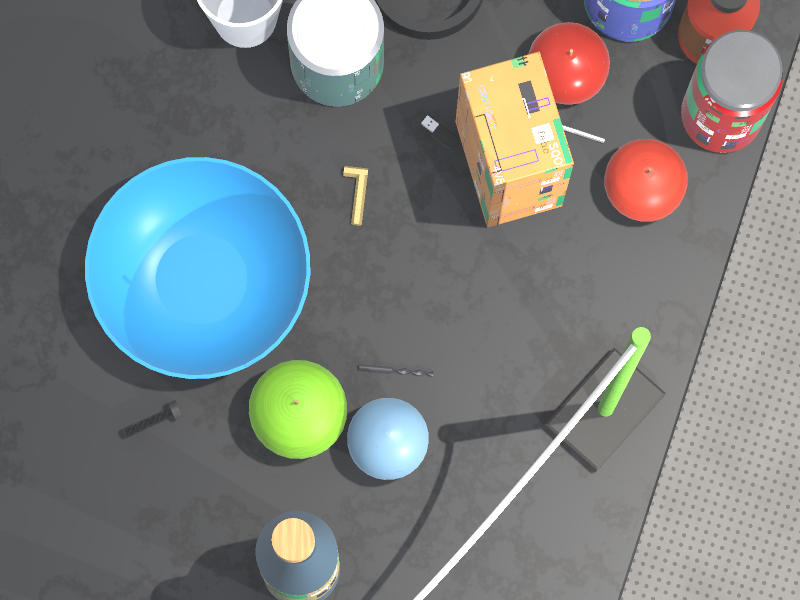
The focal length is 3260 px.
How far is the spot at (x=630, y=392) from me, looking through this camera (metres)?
2.52 metres

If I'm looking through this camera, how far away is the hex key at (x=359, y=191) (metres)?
2.56 metres

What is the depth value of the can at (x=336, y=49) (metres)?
2.47 metres

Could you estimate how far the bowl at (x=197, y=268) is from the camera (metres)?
2.55 metres

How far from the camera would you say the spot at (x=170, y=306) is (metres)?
2.54 metres

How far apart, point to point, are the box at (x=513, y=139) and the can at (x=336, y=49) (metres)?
0.16 metres

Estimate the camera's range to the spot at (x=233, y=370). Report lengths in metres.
2.48 metres

